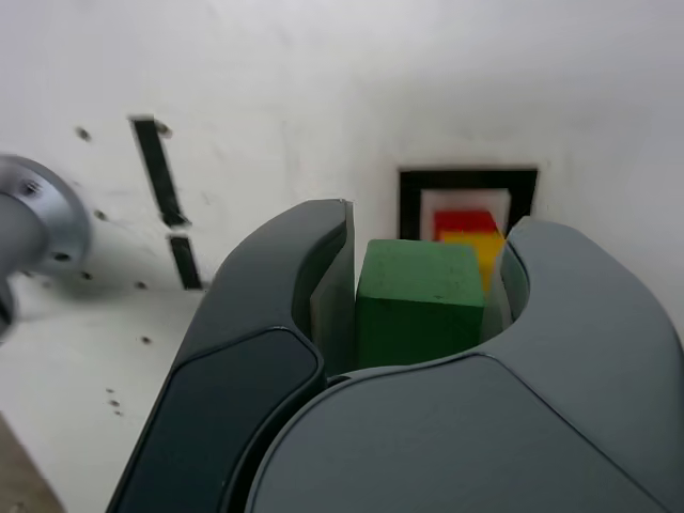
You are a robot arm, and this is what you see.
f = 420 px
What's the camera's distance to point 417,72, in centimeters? 26.1 cm
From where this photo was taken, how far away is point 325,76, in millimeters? 268 mm
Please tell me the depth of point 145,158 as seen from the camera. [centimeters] 31.0 cm
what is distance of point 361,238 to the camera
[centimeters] 32.6 cm
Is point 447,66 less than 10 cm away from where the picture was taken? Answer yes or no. No
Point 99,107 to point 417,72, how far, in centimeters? 22.1 cm
